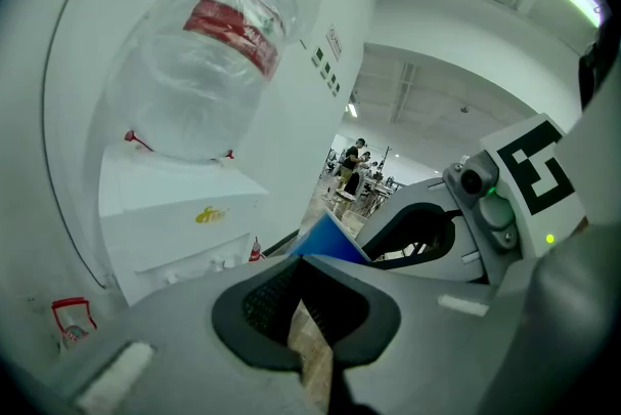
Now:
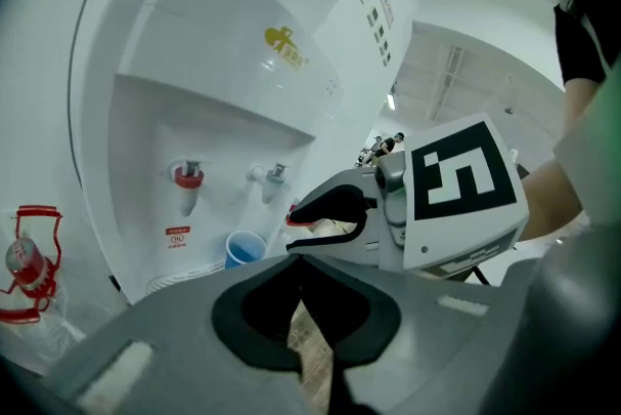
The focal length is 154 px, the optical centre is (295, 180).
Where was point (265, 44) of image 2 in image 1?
[198, 223]
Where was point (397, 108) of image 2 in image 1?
[359, 114]
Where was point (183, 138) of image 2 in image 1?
[169, 265]
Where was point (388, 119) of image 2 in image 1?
[351, 125]
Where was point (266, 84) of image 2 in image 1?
[206, 237]
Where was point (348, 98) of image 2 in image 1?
[299, 138]
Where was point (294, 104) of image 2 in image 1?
[227, 231]
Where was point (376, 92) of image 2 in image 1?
[329, 119]
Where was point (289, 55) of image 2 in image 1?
[215, 217]
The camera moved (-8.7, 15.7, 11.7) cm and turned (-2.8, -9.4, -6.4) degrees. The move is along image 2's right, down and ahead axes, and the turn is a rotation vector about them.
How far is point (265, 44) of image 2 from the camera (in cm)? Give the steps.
Match in image 1: (198, 223)
Lens distortion: too large to triangulate
Depth by eye ≈ 10.8 cm
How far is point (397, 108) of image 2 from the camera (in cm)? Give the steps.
Match in image 1: (359, 114)
Lens distortion: too large to triangulate
Depth by eye ≈ 428.8 cm
